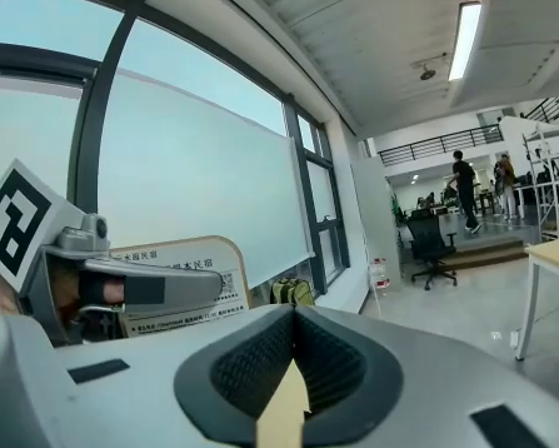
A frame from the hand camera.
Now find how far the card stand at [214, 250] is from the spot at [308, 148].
~2371 mm
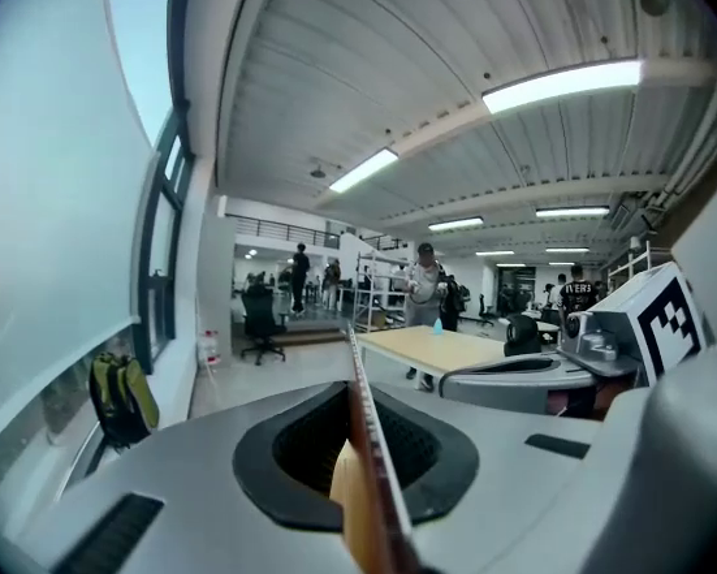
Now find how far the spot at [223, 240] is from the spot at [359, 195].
~2601 mm
